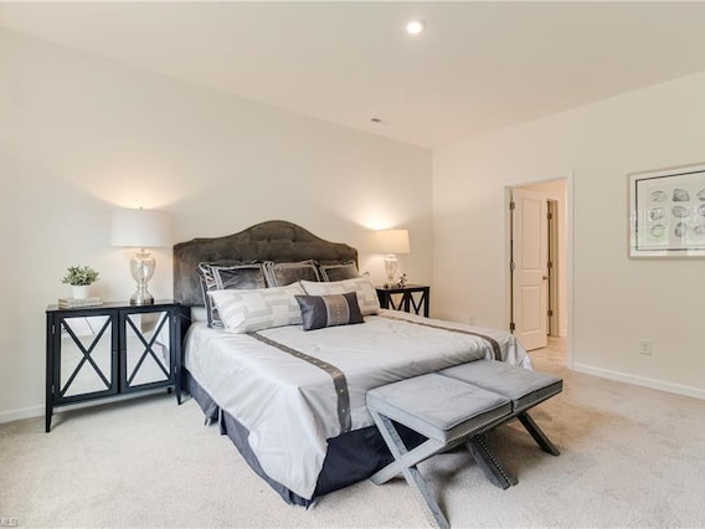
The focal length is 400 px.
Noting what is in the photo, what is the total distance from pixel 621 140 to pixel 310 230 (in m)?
3.02

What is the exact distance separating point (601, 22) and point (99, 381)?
13.2 ft

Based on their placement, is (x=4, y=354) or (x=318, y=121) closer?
(x=4, y=354)

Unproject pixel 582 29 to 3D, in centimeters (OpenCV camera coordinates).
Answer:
(147, -150, 252)

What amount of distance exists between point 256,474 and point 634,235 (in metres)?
3.57

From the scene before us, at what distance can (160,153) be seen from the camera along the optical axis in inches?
130

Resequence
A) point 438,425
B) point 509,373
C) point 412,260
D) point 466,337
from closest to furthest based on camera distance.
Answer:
point 438,425 < point 509,373 < point 466,337 < point 412,260

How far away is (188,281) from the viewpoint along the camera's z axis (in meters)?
3.33

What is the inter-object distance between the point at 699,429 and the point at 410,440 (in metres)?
1.97

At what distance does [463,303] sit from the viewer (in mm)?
4993

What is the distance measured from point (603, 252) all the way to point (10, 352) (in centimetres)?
481

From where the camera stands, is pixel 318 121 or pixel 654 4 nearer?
pixel 654 4

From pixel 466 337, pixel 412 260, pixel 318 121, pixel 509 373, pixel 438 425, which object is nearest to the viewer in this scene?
pixel 438 425

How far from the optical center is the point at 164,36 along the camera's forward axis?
8.94 feet

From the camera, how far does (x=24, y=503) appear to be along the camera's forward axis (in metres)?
1.81

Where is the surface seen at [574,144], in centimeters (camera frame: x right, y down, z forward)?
(218, -118, 388)

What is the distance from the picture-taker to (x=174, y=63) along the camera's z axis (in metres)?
3.10

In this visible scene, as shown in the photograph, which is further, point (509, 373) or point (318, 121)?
point (318, 121)

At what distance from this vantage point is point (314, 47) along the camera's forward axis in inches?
110

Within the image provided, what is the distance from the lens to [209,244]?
11.4 feet

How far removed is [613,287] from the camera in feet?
11.9

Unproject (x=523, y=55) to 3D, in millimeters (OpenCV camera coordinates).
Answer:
(1227, -1501, 2843)

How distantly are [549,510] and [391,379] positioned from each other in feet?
2.89
